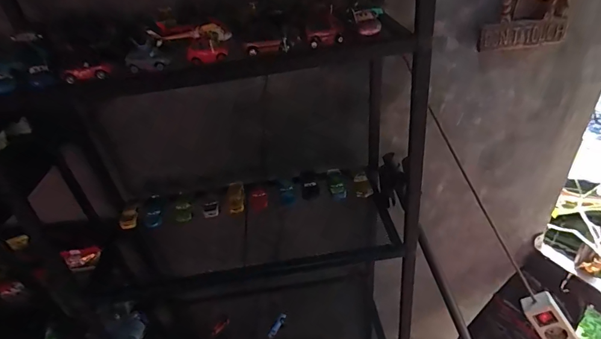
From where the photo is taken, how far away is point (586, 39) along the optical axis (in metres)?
0.71

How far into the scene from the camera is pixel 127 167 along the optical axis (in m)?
0.82

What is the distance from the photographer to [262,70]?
0.45 metres

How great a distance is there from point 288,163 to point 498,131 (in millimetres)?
480

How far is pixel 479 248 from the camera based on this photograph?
3.539ft

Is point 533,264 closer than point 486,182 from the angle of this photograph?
No

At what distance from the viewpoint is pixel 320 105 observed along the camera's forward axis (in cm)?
73.2

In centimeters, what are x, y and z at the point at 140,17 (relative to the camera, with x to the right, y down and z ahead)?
(-27.2, -25.8, 61.4)

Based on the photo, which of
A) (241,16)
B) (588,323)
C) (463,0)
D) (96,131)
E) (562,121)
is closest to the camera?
(241,16)

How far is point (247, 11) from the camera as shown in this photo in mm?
535

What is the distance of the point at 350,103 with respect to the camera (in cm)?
76.2

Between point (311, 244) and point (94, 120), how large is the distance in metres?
0.60

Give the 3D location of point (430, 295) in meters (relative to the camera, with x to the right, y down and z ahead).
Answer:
(0.482, 0.466, 1.343)

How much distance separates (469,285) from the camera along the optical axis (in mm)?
1157

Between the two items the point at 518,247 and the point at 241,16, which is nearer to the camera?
the point at 241,16

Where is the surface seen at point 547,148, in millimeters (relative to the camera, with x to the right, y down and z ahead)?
(583, -50, 853)

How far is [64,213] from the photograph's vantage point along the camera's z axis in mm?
820

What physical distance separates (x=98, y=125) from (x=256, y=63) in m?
0.44

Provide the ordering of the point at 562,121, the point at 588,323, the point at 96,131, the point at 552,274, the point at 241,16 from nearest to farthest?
the point at 241,16 → the point at 96,131 → the point at 562,121 → the point at 552,274 → the point at 588,323

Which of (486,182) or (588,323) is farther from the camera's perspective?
(588,323)

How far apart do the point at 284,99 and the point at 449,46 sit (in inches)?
13.25

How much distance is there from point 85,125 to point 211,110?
0.24 m

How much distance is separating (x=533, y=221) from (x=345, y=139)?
629 millimetres
